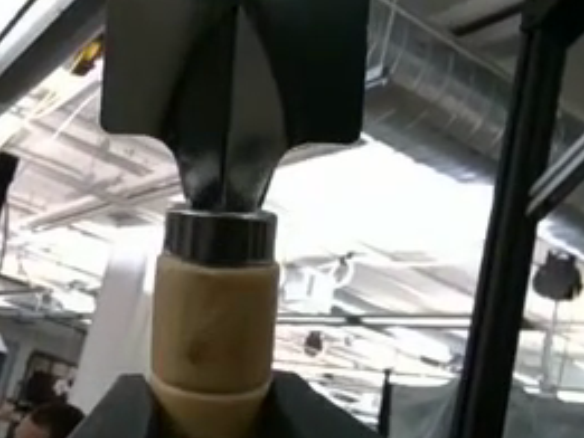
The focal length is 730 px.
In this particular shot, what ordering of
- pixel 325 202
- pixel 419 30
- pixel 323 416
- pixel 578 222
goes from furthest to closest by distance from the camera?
pixel 325 202 > pixel 578 222 > pixel 419 30 > pixel 323 416

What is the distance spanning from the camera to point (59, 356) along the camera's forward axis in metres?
5.197

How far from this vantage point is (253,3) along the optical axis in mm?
91

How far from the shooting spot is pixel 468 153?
3003mm

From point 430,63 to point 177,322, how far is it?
2.728 meters

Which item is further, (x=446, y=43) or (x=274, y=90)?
(x=446, y=43)

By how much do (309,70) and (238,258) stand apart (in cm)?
2.5

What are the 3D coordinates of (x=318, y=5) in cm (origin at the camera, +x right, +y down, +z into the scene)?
(0.3, -2.6, 9.4)

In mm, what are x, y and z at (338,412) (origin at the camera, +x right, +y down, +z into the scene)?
(6, 24, 90)

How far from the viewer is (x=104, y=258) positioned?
558.5 centimetres

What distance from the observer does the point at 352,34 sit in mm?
95

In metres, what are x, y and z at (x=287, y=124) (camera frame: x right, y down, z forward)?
(-0.001, -0.012, 0.093)

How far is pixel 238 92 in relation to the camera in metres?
0.091

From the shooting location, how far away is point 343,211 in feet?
14.737

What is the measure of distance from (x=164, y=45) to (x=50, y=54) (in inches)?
109.72

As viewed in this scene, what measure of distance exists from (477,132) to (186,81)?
2912mm

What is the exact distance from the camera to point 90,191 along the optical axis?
5210mm

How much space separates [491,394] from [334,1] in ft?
1.951

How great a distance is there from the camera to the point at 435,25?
2.870 meters

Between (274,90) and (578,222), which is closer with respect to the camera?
(274,90)

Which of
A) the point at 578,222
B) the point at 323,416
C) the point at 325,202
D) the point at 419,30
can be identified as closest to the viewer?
the point at 323,416

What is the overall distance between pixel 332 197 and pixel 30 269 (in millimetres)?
2475

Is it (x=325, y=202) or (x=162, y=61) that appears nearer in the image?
(x=162, y=61)
